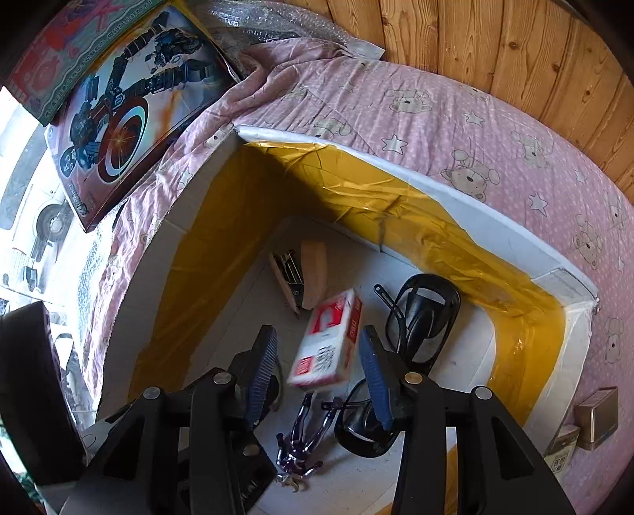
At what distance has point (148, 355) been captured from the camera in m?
0.148

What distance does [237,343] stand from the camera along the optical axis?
0.700 ft

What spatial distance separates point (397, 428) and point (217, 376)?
0.203 feet

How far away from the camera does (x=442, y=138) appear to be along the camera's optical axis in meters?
0.220

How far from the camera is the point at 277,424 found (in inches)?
7.19

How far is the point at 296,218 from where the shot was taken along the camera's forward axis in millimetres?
222

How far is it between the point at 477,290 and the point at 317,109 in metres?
0.278

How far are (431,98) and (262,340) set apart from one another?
337 mm

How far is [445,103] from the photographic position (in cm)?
23.1

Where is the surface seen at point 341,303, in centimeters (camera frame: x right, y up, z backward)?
(1.8, -2.6, -18.0)

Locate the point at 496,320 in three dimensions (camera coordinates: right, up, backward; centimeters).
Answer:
(14.1, -4.0, -15.1)

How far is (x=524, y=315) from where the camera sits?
115 mm

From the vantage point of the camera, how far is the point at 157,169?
0.323 m

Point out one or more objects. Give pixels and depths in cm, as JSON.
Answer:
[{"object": "beige stapler", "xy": [305, 277], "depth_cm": 19.2}, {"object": "white foam box", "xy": [468, 198], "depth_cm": 8.2}, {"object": "pink bear-print quilt", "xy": [456, 131], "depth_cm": 21.8}]

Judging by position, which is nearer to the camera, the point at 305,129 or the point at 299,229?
the point at 299,229

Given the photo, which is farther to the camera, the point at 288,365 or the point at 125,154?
the point at 125,154

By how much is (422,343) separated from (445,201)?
0.108m

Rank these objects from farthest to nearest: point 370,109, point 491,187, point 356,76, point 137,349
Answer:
point 356,76 > point 370,109 > point 491,187 > point 137,349
